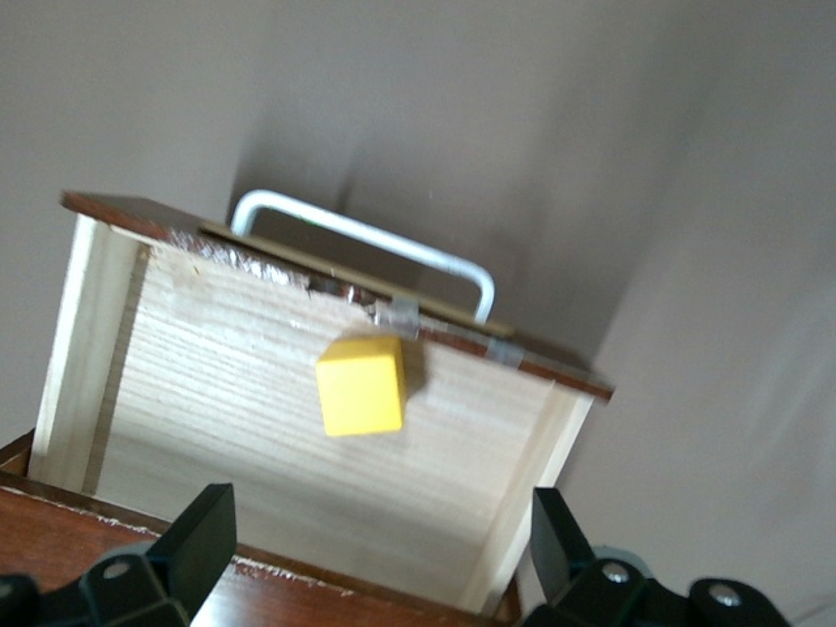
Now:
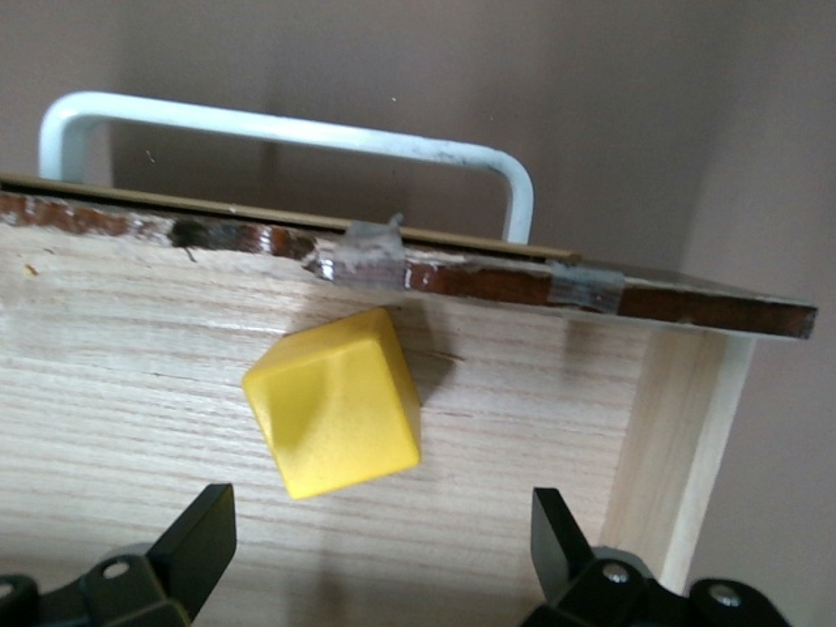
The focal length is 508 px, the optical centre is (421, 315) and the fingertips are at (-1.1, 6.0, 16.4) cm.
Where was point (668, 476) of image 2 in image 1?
[539, 466]
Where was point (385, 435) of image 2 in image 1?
[387, 410]
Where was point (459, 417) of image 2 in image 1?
[428, 410]
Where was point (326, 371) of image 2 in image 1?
[361, 369]
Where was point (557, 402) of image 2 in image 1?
[489, 414]
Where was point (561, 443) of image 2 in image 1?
[486, 439]
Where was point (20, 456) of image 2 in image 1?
[156, 378]
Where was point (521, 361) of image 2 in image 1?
[471, 385]
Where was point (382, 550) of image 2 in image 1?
[363, 484]
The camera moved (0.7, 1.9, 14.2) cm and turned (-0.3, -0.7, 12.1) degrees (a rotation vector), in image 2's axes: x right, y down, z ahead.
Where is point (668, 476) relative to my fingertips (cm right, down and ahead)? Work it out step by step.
In image 1: (539, 466)
Lens distortion: small
Without the rotation = (539, 466) rotated by (0.3, 0.7, -12.1) degrees = (574, 435)
Shift in x = 574 - 668 = -94 px
Pixels from centre = 574 - 421 = 153 px
Depth = (focal length · move right - pixels from centre · move ahead) / shift = (508 · 0.7 - 153 · 14.2) / (-94) = (355.6 - 2172.6) / (-94) = -1817 / (-94) = 19.3 cm
Right of the camera = (x - centre x) · depth / focal length = (668 - 421) · 19.3 / 508 = 9.4 cm
Down from the camera = (y - centre y) · depth / focal length = (476 - 315) · 19.3 / 508 = 6.1 cm
From the fingertips = (right, down, depth) - fingertips = (9.4, 6.1, 19.3) - (-1.1, 6.0, 16.4) = (10.5, 0.1, 2.9) cm
Between the fingers? no
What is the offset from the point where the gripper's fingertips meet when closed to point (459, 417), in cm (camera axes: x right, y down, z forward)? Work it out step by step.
In image 1: (428, 410)
Lens distortion: small, but the shift is too small to rely on once the turn is undone
Depth ≈ 22.5 cm
Right of the camera = (x - centre x) · depth / focal length = (459 - 421) · 22.5 / 508 = 1.7 cm
Down from the camera = (y - centre y) · depth / focal length = (417 - 315) · 22.5 / 508 = 4.5 cm
From the fingertips = (right, down, depth) - fingertips = (1.7, 4.5, 22.5) - (-1.1, 6.0, 16.4) = (2.8, -1.5, 6.1) cm
Between the fingers? no
